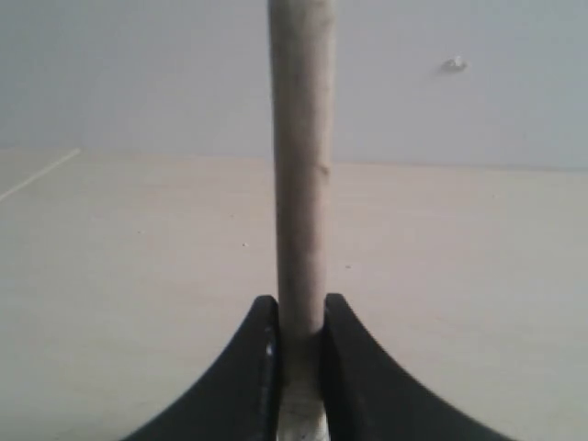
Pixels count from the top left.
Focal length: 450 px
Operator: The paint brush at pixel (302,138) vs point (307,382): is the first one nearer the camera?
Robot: yes
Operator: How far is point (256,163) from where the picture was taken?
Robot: 60.1 centimetres
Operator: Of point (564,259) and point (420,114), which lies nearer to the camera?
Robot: point (564,259)
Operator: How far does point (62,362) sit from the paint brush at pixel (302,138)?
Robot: 32.0 centimetres
